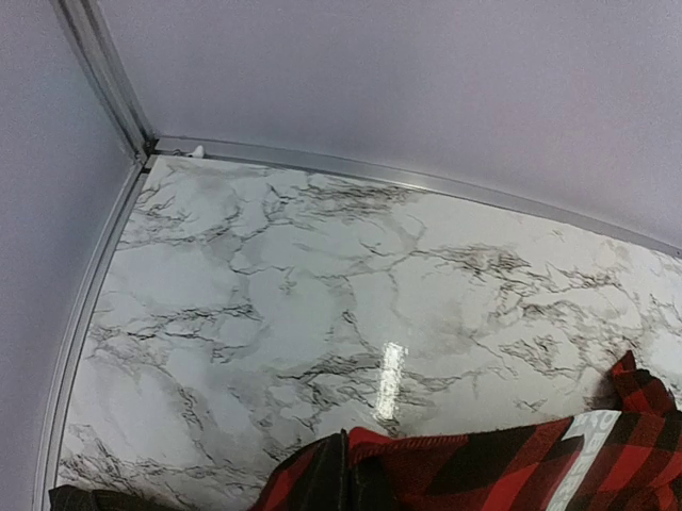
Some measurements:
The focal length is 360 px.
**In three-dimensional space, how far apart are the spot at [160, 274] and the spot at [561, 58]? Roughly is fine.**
0.41m

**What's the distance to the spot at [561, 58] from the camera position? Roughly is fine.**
I'd say 0.23m.

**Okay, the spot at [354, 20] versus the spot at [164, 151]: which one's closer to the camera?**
It looks like the spot at [354, 20] is nearer.

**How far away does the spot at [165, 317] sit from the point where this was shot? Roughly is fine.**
About 0.30m.

